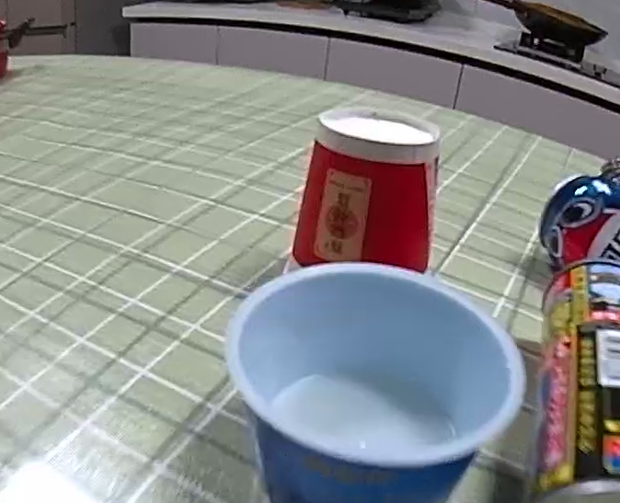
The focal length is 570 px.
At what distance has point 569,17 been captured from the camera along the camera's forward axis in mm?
1601

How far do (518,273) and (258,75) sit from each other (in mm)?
447

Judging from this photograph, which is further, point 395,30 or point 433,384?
point 395,30

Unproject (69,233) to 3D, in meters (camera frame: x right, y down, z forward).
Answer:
(-0.138, -0.017, 0.306)

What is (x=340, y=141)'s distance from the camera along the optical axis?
0.732 ft

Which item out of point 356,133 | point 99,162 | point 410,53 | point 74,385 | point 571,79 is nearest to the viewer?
point 74,385

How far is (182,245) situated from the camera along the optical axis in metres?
0.30

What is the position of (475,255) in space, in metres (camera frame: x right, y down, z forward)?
(0.092, 0.000, 0.310)

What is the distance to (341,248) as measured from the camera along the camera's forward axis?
23.7cm

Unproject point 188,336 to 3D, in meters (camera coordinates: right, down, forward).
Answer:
(-0.051, 0.034, 0.231)

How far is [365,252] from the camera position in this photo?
0.23 metres

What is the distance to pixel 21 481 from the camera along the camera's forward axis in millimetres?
160

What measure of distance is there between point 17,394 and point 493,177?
362mm

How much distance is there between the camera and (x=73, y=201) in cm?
34.1

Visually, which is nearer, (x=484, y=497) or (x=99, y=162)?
(x=484, y=497)

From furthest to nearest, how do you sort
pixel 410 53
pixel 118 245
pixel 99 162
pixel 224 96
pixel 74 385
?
pixel 410 53
pixel 224 96
pixel 99 162
pixel 118 245
pixel 74 385

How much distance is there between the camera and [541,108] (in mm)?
1511

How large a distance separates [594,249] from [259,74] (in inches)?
19.18

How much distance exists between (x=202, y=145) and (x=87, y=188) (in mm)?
103

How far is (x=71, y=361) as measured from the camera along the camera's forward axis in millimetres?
213

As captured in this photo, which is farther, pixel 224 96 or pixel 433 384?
pixel 224 96

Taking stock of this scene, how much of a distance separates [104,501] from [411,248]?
157 mm

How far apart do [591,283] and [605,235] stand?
71 millimetres
